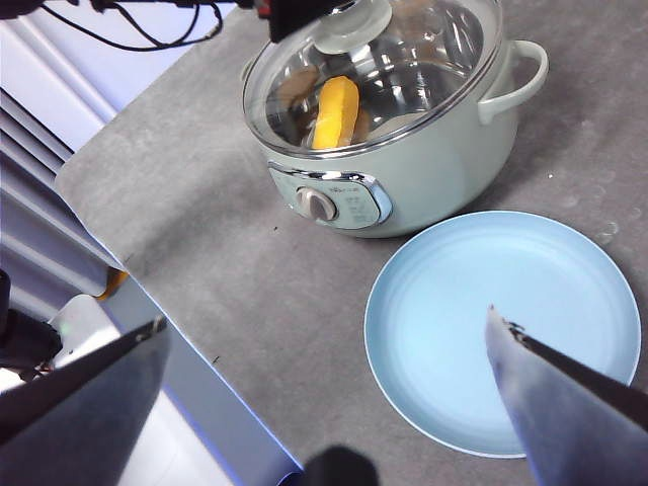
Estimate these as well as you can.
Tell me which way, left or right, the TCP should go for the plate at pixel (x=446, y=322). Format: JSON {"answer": "right"}
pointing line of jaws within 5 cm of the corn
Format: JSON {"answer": true}
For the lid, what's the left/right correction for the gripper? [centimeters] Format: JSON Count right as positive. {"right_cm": 4.8}
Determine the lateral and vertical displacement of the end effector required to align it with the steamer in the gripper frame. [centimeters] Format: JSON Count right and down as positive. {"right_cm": 5.7, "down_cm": -1.0}
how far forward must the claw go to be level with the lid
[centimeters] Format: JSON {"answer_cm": 41.8}
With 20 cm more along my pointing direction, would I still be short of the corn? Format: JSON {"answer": true}
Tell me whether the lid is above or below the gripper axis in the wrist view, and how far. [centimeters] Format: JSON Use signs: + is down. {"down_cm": -6.5}
